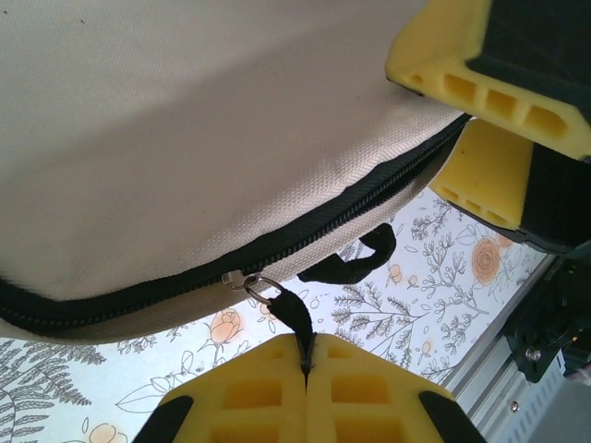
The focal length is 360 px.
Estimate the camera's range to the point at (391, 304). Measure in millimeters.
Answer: 254 millimeters.
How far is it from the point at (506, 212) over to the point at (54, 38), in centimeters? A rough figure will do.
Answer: 20 centimeters.
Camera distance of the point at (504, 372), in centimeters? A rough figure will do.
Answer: 32 centimeters.
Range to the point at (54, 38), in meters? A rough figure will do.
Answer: 0.14 meters.
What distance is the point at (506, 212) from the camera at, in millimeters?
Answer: 154 millimeters.
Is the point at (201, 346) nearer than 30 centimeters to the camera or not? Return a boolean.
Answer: True
